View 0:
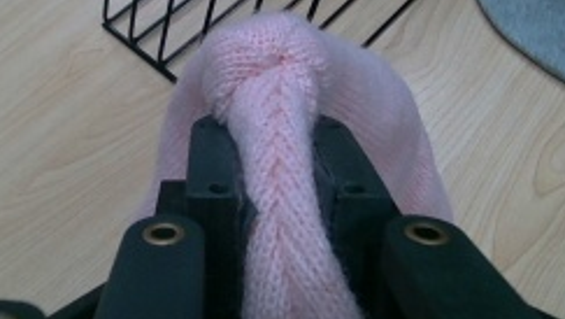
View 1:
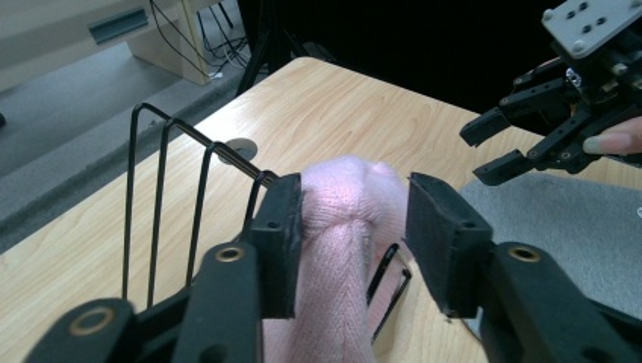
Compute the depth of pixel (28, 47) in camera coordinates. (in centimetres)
It's roughly 98.9cm from the lens.

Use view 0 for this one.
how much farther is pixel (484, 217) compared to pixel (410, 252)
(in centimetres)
Something like 22.4cm.

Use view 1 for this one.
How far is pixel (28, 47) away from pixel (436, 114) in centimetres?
The distance is about 121.6cm.

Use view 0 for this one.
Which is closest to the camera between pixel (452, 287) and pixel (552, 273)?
That's pixel (452, 287).

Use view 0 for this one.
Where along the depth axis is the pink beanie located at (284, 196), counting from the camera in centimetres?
Estimated at 8.4cm.

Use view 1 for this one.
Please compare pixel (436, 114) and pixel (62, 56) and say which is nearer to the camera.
Pixel (436, 114) is in front.

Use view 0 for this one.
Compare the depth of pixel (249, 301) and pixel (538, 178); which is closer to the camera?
Looks like pixel (249, 301).

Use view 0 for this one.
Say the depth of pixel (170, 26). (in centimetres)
The depth is 35.6cm.

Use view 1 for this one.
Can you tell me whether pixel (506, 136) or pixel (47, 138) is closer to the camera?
It looks like pixel (506, 136) is nearer.

